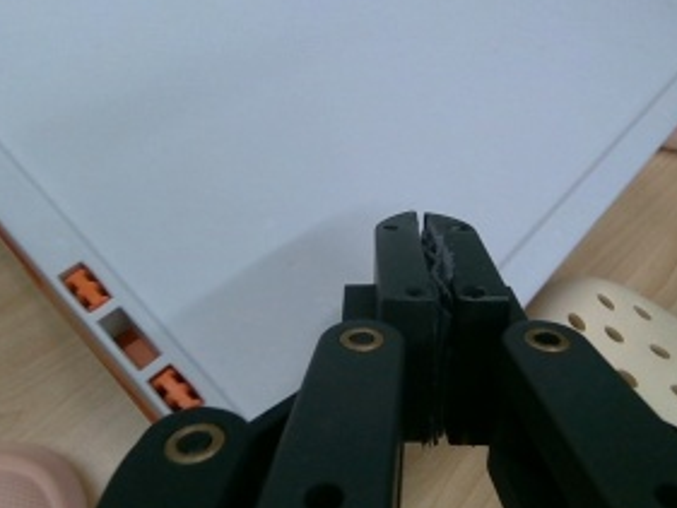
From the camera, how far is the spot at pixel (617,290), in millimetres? 260
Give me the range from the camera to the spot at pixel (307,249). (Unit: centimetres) 10.6
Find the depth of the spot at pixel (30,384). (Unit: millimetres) 249
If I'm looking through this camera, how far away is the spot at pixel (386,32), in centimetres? 15.2
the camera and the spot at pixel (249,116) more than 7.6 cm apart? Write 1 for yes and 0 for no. 1
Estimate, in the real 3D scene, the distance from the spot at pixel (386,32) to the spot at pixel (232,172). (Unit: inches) 2.8
